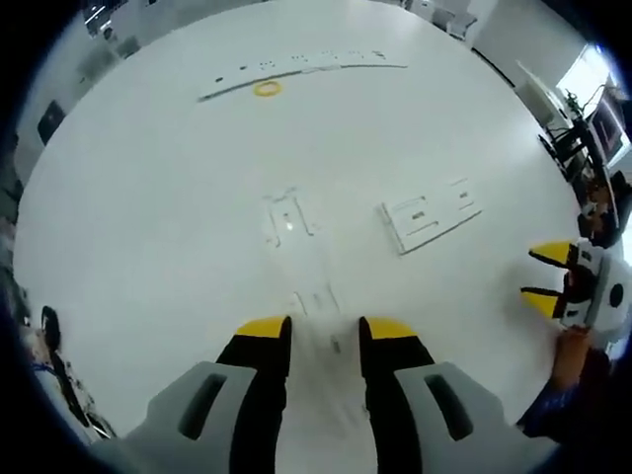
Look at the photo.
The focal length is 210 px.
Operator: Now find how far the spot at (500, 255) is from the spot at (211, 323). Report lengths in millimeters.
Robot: Approximately 240 millimeters.
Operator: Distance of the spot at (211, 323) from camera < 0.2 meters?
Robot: Yes.
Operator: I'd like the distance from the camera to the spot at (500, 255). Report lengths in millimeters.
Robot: Close to 139 millimeters.
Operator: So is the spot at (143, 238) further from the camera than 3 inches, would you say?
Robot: Yes.
